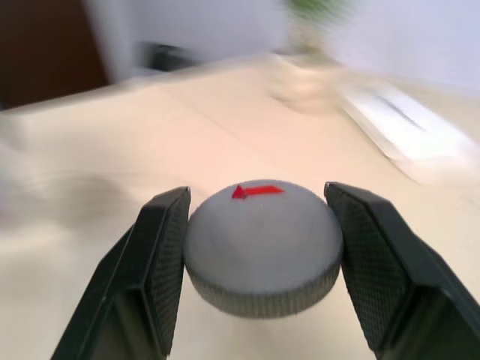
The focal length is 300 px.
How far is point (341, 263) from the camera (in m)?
0.08
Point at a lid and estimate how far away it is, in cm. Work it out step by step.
Pixel: (262, 248)
Endpoints: (184, 249), (342, 249)
Size in the image = 342 - 184 = 158 px
Real size ~ 4.3 cm
Depth = focal length * real size / size in the image = 300 * 4.3 / 158 = 8.2 cm
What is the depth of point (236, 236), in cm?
8.2
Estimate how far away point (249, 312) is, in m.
0.07
